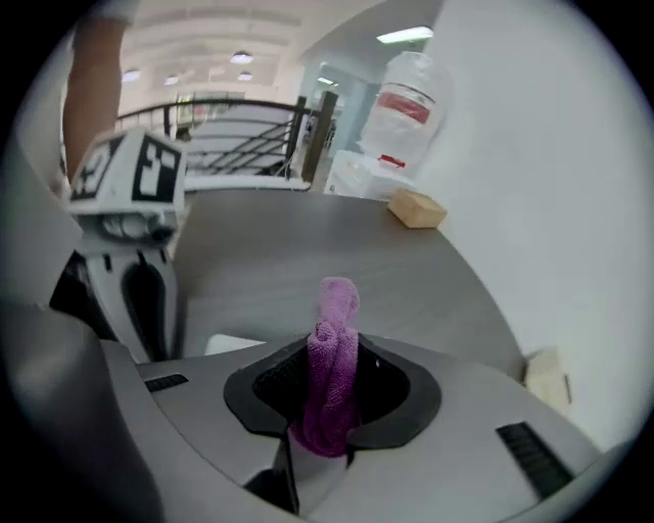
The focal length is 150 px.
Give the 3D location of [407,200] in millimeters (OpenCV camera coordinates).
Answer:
(234, -184, 439)

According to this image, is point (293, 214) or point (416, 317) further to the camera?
point (293, 214)

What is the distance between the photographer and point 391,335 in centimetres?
19.7

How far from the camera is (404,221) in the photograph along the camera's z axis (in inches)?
18.16

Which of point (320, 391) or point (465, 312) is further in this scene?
point (465, 312)

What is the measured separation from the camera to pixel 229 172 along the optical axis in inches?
68.34

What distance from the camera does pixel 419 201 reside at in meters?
0.429

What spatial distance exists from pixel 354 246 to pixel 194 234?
11.20 inches

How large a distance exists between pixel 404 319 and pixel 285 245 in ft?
0.737

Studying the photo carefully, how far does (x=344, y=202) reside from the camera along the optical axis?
1.395 feet

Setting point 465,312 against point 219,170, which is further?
point 219,170

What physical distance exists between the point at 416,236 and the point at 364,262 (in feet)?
0.875

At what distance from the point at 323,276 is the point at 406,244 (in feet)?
0.871

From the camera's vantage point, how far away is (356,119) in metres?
3.012

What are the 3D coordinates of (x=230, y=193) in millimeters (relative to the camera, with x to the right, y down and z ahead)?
(-232, -149, 297)

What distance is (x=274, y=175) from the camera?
184.9 cm

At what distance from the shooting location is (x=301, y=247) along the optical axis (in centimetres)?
25.3

